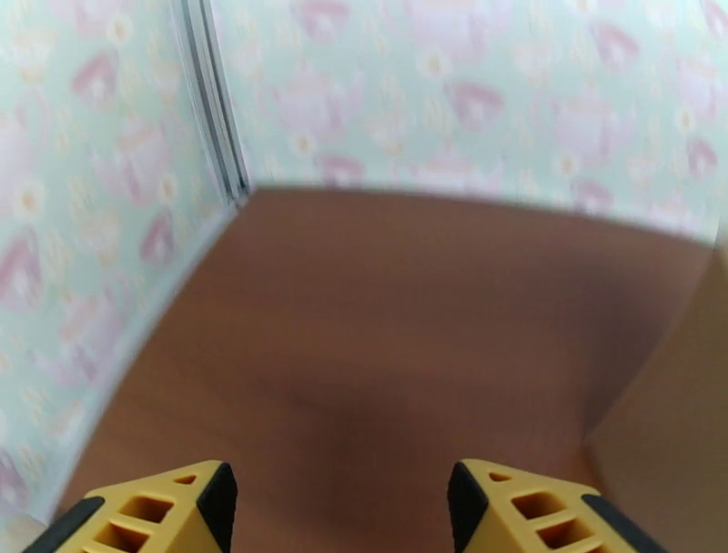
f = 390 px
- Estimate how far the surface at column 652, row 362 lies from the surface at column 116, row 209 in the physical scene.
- 43.3cm
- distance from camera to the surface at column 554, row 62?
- 29.9cm
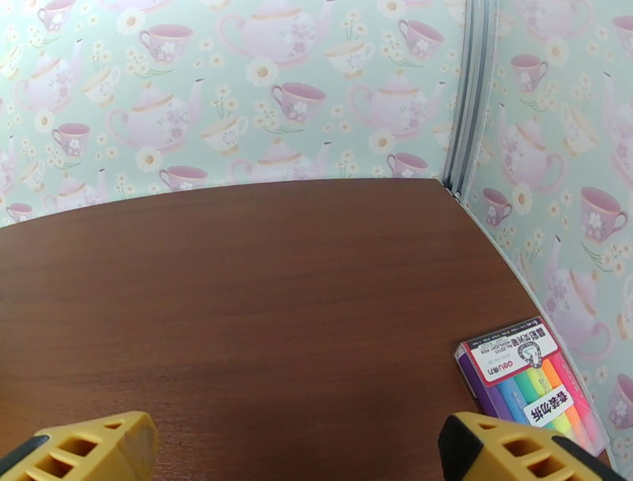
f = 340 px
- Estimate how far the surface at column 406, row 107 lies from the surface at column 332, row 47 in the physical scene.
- 13.3cm
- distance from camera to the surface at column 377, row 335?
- 23.5cm
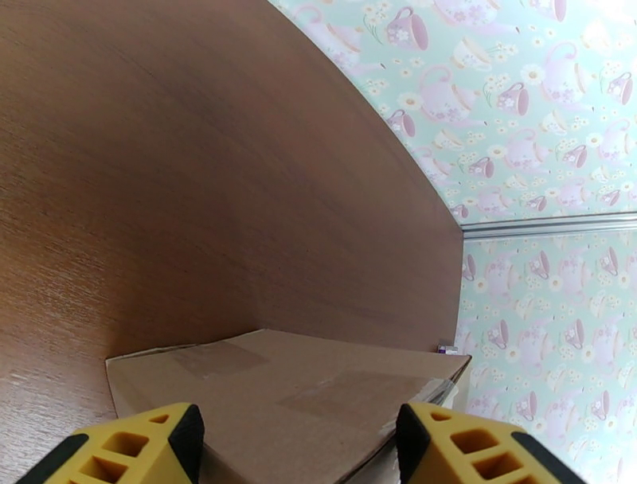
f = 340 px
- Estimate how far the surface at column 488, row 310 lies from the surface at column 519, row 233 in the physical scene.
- 20.3cm
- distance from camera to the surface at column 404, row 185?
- 47.9cm
